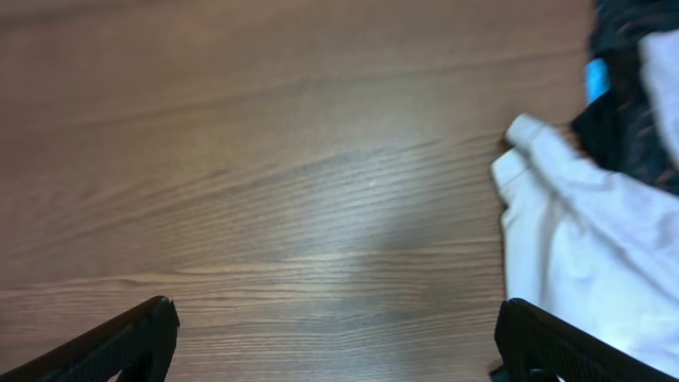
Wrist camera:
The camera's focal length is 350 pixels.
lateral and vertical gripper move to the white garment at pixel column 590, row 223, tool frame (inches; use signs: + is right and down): [10, 4]
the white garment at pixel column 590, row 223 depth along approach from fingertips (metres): 0.22
